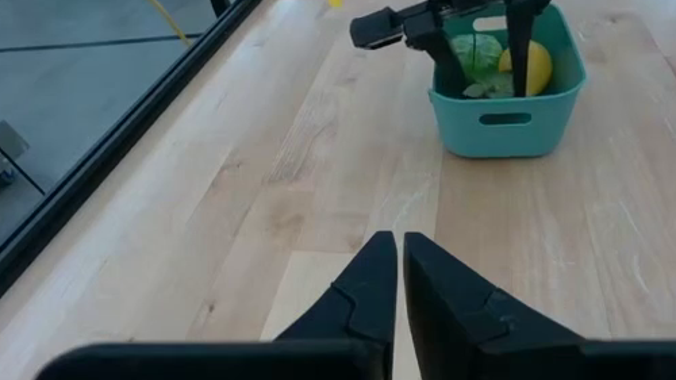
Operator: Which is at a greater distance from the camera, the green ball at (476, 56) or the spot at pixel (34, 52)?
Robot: spot at pixel (34, 52)
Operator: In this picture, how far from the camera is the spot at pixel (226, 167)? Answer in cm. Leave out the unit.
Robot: 38.9
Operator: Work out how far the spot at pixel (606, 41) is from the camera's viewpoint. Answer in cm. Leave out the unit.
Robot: 40.9
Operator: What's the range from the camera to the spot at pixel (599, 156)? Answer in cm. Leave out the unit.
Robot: 30.5
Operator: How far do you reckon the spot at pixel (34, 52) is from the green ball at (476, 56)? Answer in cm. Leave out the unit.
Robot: 409.8
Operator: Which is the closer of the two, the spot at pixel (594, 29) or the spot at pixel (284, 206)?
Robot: spot at pixel (284, 206)
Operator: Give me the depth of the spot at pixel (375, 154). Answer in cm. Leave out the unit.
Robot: 35.8
